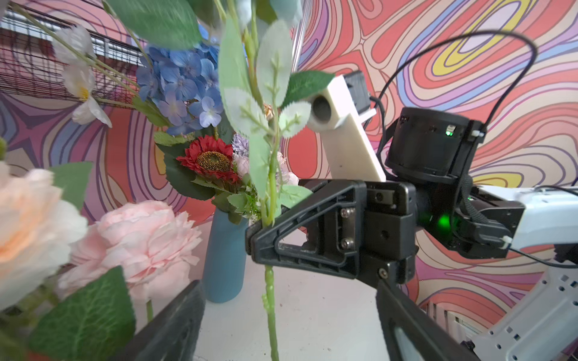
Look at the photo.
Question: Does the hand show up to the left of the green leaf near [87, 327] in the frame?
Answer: no

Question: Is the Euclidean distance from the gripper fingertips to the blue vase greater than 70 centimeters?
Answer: no

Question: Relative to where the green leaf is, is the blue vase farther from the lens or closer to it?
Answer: farther

